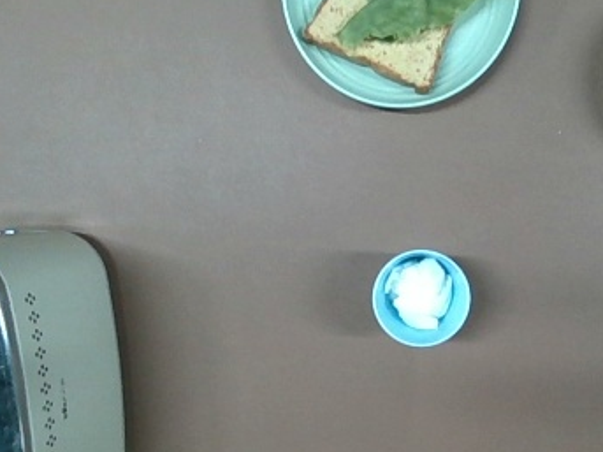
[request] Compute the depth of the grey-blue cup seen at <422, 299> in camera coordinates.
Options: 31 cm | 58 cm | 107 cm
[reply] 58 cm
[request] Need depth of pixel <431, 275> from the camera.
Options: 58 cm | 33 cm
[reply] 58 cm
[request] Checking: how far is pixel <313, 391> from my camera right now?
Options: 63 cm | 31 cm | 16 cm
[reply] 63 cm
[request] So how far away from us is pixel <508, 238> in this picture?
Options: 110 cm | 59 cm
[reply] 59 cm
[request] Could you estimate how far pixel <345, 449> is from the camera?
Options: 95 cm | 62 cm | 41 cm
[reply] 62 cm
[request] Please tell me the depth of pixel <501, 6> as seen from the camera.
Options: 58 cm | 17 cm | 32 cm
[reply] 58 cm
